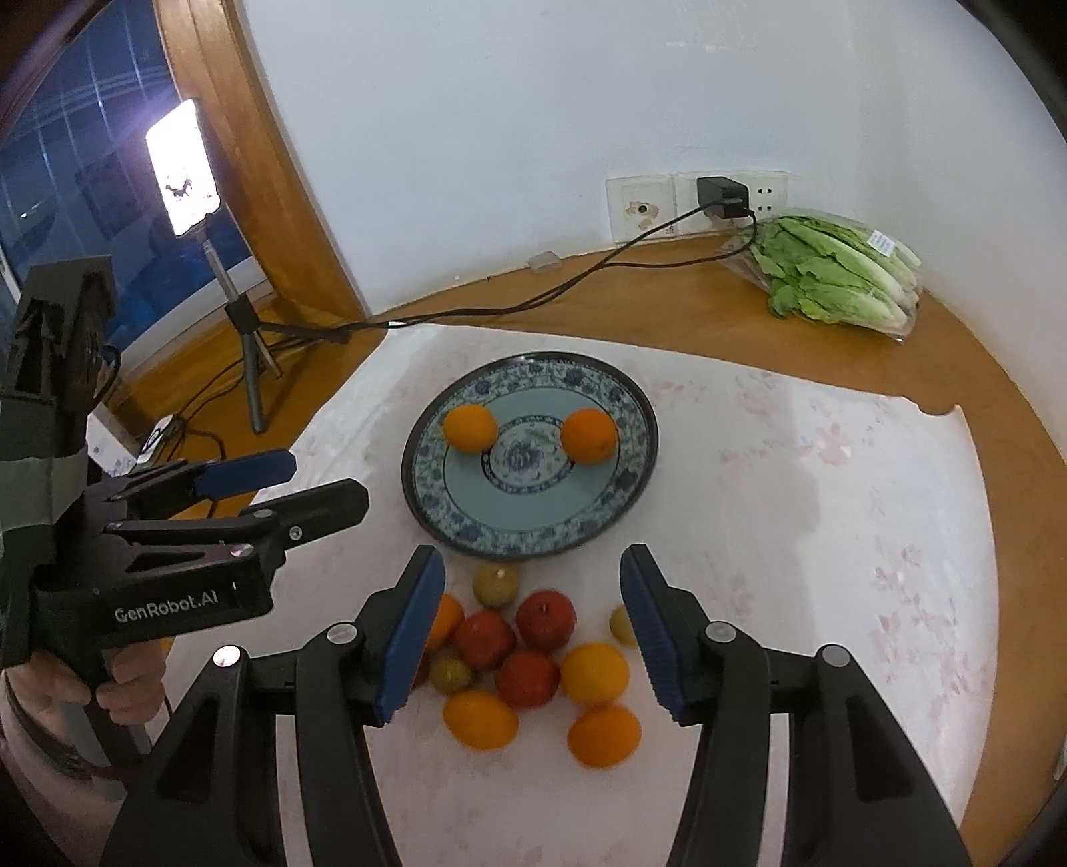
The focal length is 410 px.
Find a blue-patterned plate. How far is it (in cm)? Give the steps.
Position in the image: (517, 501)
Edges: (402, 479), (657, 432)
Apparent size = sqrt((657 - 402)^2 + (479 - 432)^2) = 259 px
True size: about 17.4 cm
Depth = focal length * true size / apparent size = 410 * 17.4 / 259 = 27.5 cm
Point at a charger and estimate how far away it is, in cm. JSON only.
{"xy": [724, 200], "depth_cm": 35.9}
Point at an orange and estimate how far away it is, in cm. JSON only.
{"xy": [605, 735], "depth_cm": 14.8}
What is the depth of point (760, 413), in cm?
26.8
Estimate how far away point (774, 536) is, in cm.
21.2
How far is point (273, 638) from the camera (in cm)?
23.0
